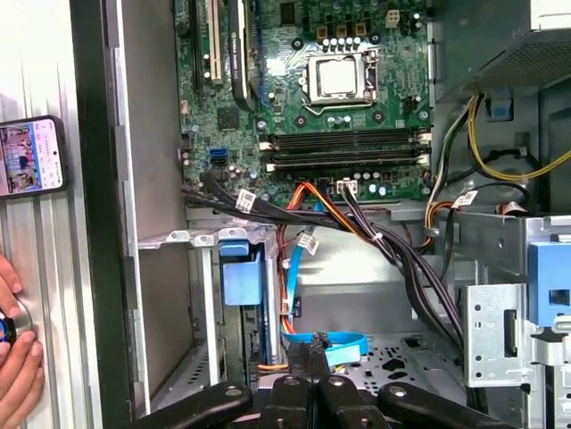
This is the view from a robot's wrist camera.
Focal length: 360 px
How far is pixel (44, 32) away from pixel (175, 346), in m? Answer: 0.357
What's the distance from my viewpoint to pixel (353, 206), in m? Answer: 0.302
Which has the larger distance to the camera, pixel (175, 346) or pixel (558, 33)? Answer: pixel (175, 346)
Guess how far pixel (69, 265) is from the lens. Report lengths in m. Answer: 0.387
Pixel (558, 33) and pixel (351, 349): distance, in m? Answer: 0.213
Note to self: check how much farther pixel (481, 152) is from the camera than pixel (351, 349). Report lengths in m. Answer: 0.166
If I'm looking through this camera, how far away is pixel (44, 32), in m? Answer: 0.375
